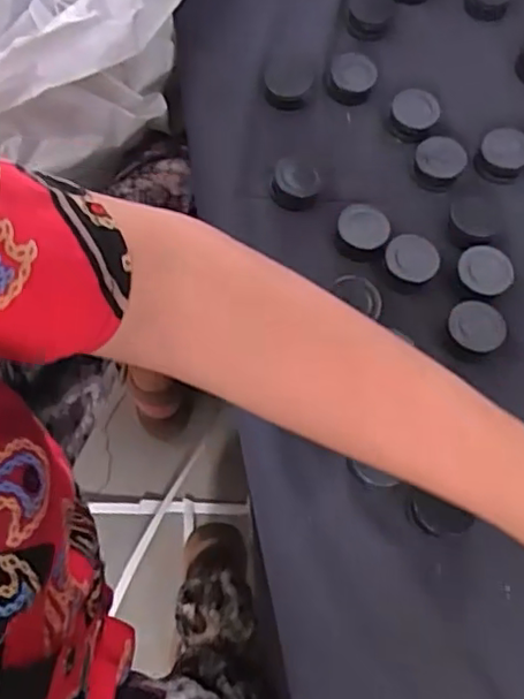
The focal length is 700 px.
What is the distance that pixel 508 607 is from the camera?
41.2 cm

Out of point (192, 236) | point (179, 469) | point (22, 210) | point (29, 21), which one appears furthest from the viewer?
point (179, 469)

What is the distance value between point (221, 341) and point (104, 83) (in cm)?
27.1

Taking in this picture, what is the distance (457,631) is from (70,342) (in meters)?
0.266

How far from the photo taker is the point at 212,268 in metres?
0.315

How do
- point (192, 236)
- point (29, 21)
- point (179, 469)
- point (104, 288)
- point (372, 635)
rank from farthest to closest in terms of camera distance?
point (179, 469) > point (29, 21) > point (372, 635) > point (192, 236) > point (104, 288)

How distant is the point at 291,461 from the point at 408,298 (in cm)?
13.0

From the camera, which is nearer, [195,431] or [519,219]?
[519,219]

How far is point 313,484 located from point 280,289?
0.135 m

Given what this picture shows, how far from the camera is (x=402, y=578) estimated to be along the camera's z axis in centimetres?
41.2

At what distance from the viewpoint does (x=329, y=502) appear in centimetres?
40.9

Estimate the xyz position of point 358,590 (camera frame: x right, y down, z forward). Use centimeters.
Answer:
(5.1, 12.9, 40.8)

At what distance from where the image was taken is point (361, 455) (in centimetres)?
34.5

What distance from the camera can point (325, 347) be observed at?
1.062 ft

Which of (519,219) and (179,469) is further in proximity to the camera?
(179,469)

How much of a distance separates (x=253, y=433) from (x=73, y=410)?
0.208 m

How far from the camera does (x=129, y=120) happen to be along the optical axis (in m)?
0.501

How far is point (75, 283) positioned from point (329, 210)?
0.751ft

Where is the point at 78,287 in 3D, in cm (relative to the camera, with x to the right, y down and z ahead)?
(-7.5, -2.6, 27.9)

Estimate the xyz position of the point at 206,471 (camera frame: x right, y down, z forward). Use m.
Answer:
(-0.072, 0.148, 0.889)

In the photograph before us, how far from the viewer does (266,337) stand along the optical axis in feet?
1.060

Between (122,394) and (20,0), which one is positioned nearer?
(20,0)

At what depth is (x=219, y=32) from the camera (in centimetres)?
50.4
